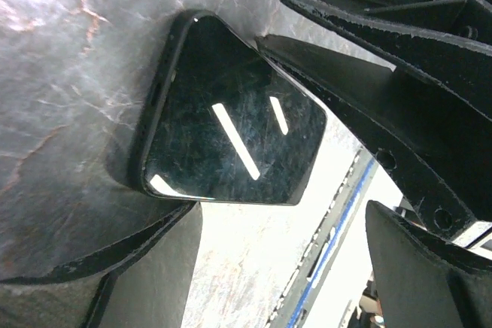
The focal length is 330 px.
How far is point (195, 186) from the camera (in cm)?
13.8
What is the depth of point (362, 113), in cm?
13.9
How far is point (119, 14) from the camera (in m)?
0.095
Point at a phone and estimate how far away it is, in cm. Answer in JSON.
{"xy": [232, 124], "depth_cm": 14.8}
